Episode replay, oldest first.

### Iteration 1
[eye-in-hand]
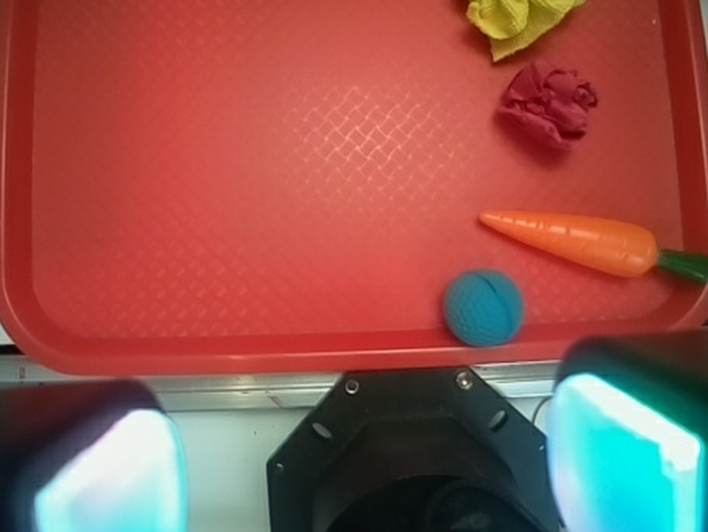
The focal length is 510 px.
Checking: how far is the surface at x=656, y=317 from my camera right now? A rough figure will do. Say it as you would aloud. Two hundred seventy-four millimetres.
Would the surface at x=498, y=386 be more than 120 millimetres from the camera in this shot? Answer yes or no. Yes.

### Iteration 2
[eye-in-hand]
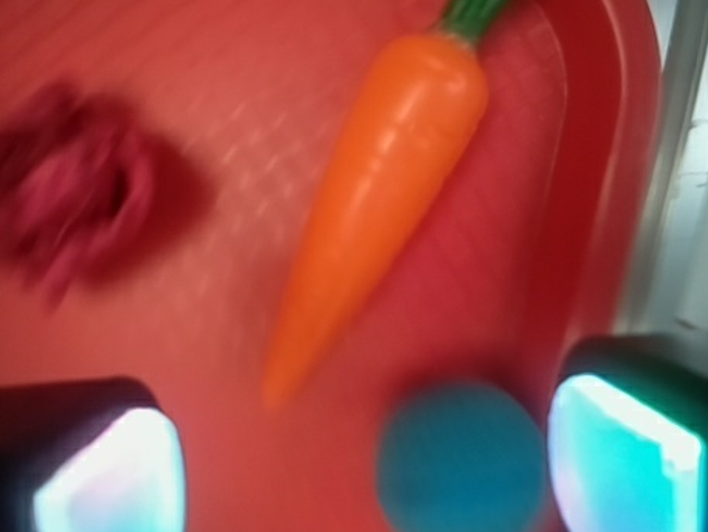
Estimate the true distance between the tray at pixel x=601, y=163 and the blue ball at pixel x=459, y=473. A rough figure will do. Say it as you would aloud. Seventy-six millimetres.
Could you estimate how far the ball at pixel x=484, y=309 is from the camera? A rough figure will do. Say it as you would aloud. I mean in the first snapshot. Two hundred forty-seven millimetres.
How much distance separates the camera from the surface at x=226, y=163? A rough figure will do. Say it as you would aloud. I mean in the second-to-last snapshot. Two hundred eighty-one millimetres.
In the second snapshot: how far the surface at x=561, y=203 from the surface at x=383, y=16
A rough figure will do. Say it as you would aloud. Sixty-six millimetres.
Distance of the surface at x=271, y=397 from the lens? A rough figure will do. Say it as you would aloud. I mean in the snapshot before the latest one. Two hundred eighty-three millimetres.
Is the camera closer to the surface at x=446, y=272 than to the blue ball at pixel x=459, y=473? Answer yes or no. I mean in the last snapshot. No.
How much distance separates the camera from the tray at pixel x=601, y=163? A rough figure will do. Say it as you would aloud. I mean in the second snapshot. One hundred fifteen millimetres.
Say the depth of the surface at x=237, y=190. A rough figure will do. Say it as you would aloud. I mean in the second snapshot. One hundred thirty-three millimetres.
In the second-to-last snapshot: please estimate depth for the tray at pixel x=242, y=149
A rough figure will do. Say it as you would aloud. Two hundred eighty-one millimetres.
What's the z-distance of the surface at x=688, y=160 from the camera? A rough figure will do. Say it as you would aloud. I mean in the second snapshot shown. One hundred seventeen millimetres.
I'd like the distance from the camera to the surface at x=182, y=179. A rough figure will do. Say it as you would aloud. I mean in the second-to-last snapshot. Two hundred eighty-two millimetres.
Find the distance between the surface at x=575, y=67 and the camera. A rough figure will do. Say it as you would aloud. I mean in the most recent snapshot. One hundred twenty-three millimetres.
